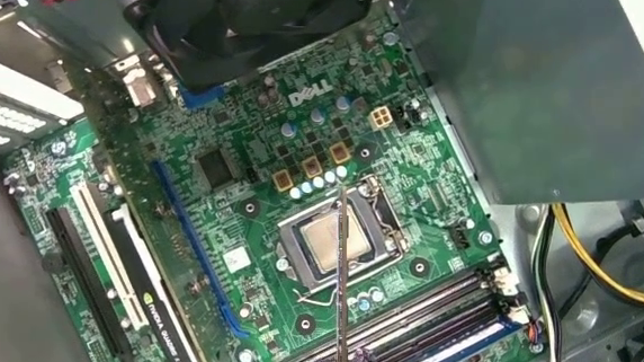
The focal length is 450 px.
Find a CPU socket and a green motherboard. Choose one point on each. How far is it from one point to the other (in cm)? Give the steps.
CPU socket: pixel (377, 245), depth ≈ 26.0 cm
Green motherboard: pixel (227, 179), depth ≈ 26.2 cm
Offset in the image plane ≈ 9.5 cm
Depth offset = 26.2 - 26.0 = 0.2 cm
Straight-line distance = √(offset in the image plane² + depth offset²) = √(9.5² + 0.2²) = 9.5 cm
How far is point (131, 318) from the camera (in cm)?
24.2
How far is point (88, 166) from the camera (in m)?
0.259
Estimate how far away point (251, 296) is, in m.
0.260
